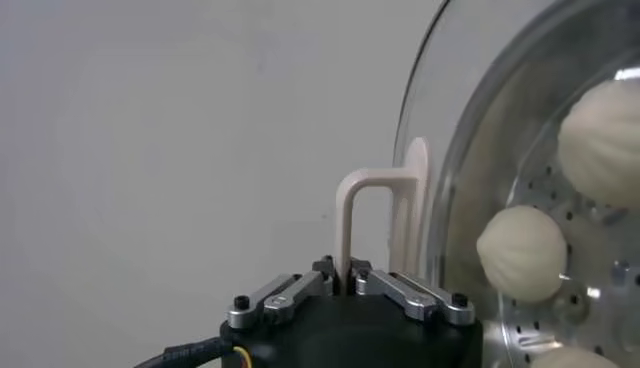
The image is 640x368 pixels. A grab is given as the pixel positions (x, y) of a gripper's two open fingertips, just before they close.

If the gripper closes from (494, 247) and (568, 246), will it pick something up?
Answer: Yes

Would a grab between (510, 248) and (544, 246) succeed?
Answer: No

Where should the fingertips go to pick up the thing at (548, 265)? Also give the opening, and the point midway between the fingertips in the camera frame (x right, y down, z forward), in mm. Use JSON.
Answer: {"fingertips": [[507, 300], [537, 202]], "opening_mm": 88, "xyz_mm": [164, 54, 268]}

